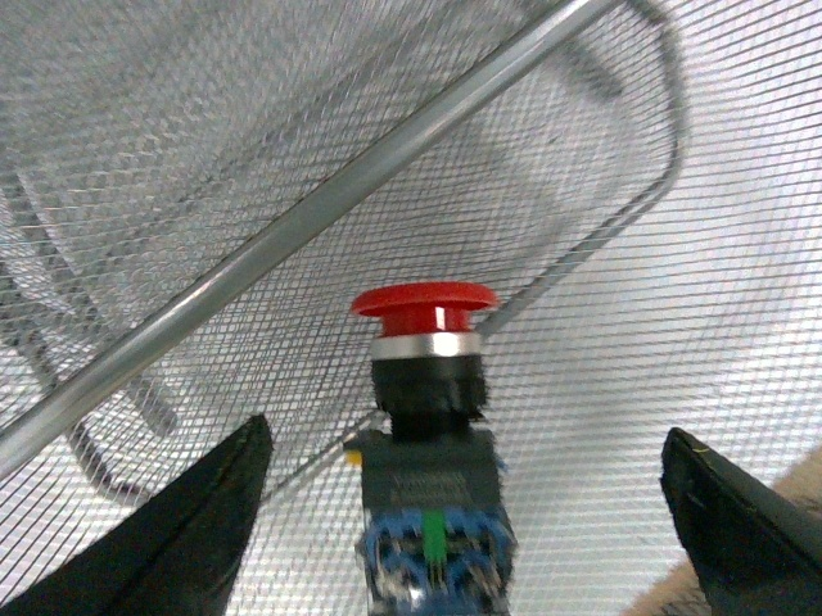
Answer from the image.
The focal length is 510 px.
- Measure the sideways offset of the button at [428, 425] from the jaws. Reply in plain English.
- About 5 mm left, I think.
